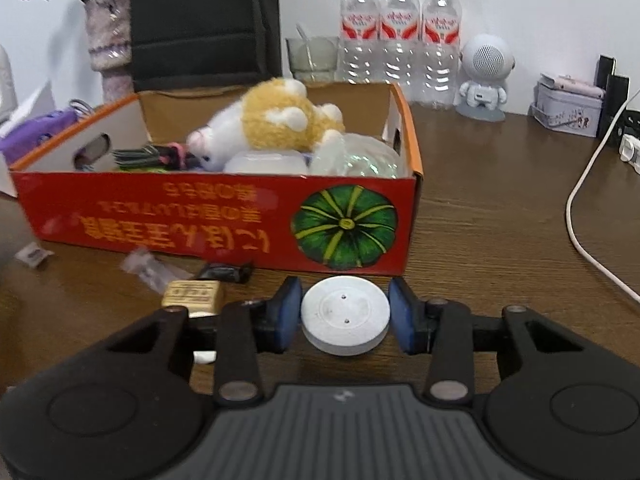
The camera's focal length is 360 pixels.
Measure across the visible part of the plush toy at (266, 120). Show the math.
True span ≈ 13.6 cm
Endpoints: (188, 137), (336, 106)
Span in pixels = √((336 − 188)² + (137 − 106)²) = 151 px
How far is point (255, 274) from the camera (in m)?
0.221
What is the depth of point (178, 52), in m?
0.508
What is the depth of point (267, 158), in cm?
26.8
